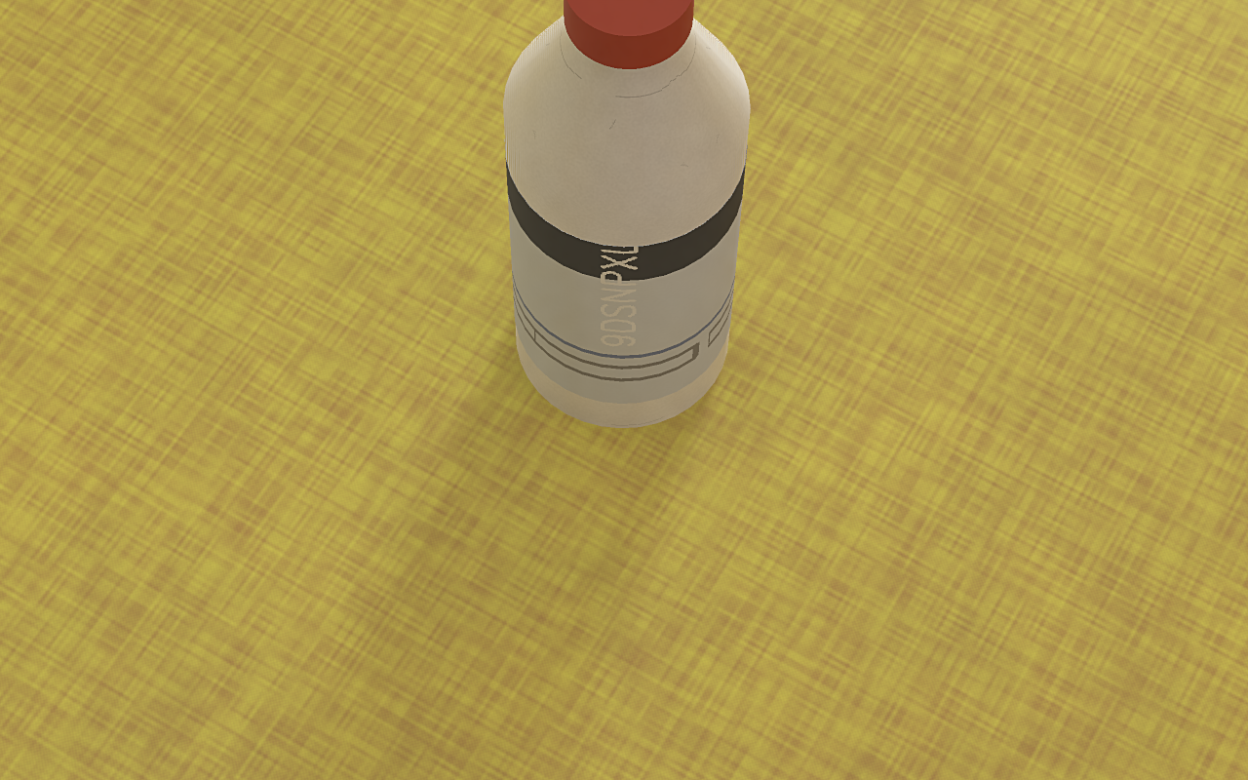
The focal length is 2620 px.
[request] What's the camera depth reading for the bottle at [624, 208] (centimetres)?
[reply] 62.3
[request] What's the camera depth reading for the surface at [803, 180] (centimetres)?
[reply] 76.3
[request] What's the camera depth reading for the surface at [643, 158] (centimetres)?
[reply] 61.6
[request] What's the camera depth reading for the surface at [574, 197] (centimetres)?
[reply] 62.4
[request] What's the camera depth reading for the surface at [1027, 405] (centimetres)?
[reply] 73.0
